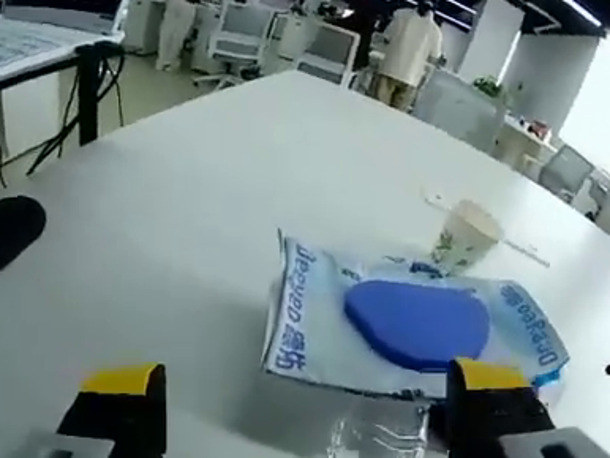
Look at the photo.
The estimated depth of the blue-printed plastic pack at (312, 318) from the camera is 0.19 m.
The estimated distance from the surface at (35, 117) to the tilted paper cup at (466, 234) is 1.98 m.
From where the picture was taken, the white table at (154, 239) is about 0.28 m away.
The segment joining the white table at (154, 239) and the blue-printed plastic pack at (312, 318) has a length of 0.17 m.
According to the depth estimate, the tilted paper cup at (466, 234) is 0.32 m from the camera.
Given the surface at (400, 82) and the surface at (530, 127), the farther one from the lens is the surface at (530, 127).
